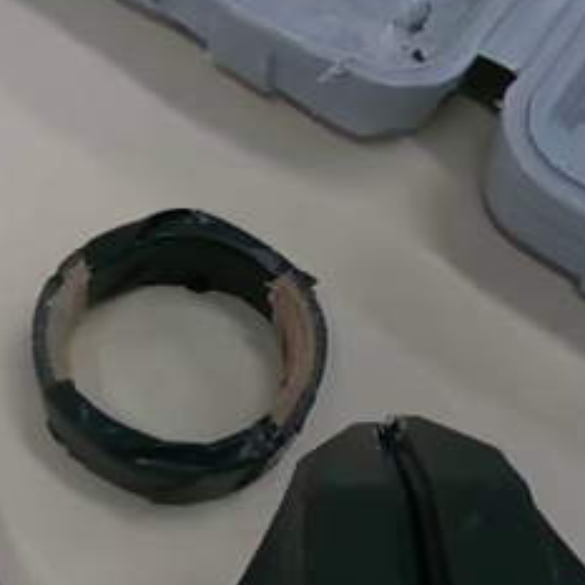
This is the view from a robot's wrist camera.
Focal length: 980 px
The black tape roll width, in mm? 41mm
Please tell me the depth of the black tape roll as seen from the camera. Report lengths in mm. 146mm
